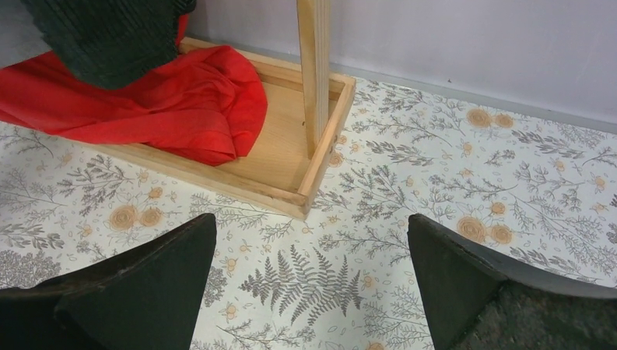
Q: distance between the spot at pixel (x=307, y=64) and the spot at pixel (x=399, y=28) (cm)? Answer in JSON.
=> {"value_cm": 26.9}
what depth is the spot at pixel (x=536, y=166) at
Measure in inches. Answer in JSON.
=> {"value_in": 20.2}
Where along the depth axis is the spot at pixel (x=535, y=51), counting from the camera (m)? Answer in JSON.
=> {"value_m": 0.504}
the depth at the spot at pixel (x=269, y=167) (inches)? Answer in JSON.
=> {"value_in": 20.4}
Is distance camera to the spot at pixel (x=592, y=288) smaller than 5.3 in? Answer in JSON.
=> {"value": true}
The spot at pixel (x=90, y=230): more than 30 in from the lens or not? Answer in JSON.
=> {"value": false}
